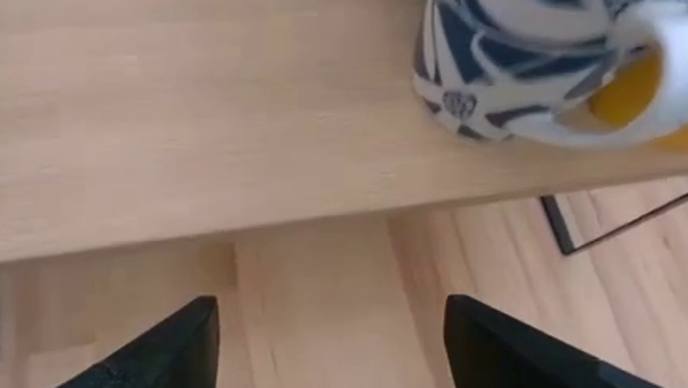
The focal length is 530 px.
1. In a copy of this image mirrored top-to-bottom, is the patterned mug seen at x=553, y=2 to the left or right of the pale handle seen at x=664, y=21?
left
2. If objects are stored in an array ordered by image column, with index 0 at the left, which gets index 0: the patterned mug seen at x=553, y=2 or the pale handle seen at x=664, y=21?
the patterned mug
